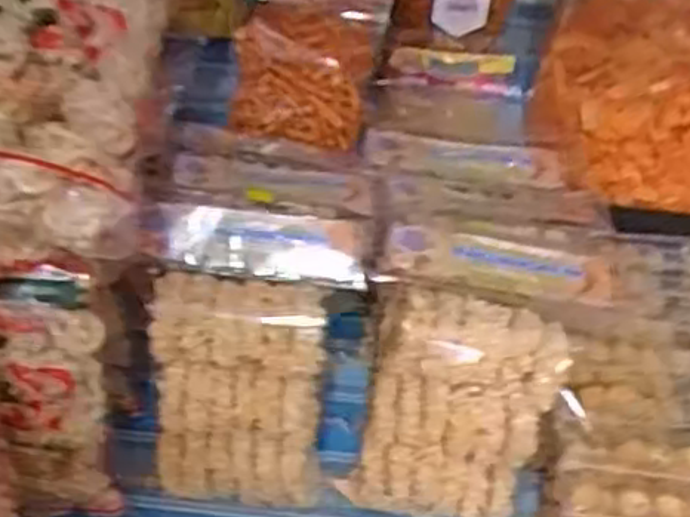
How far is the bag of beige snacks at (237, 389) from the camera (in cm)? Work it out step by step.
Edges: (238, 279), (238, 502)
Physical span ~ 18.7 cm
Apparent span = 502 - 279 = 223 px
Focal length ~ 930 px
Depth = focal length * physical span / apparent span = 930 * 18.7 / 223 = 78.0 cm
